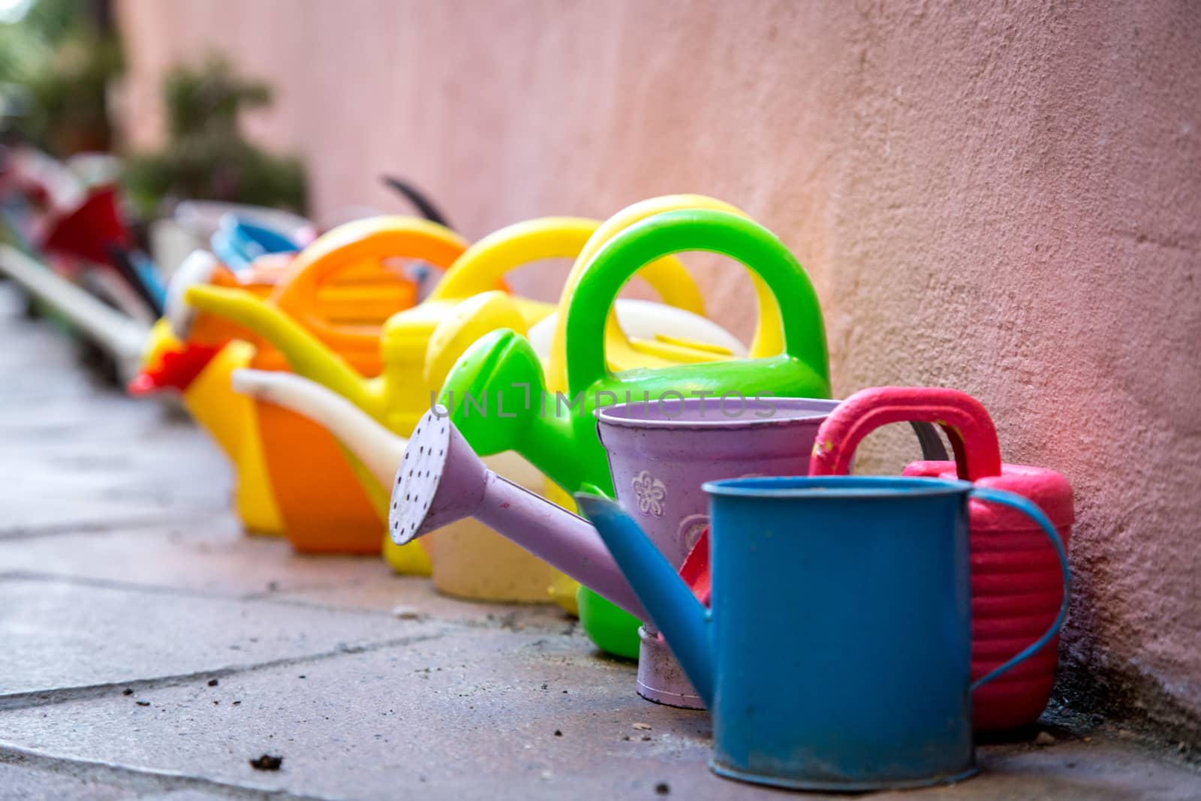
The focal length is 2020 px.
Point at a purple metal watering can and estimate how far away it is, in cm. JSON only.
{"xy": [639, 480], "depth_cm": 107.6}
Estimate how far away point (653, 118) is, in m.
1.64
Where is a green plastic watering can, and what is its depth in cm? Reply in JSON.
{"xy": [568, 418], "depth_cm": 114.4}
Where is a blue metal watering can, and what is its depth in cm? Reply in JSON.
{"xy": [828, 627], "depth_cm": 91.3}
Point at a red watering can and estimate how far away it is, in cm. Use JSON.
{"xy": [992, 538], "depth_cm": 98.4}
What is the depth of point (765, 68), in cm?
141.6
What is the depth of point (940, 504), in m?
0.92
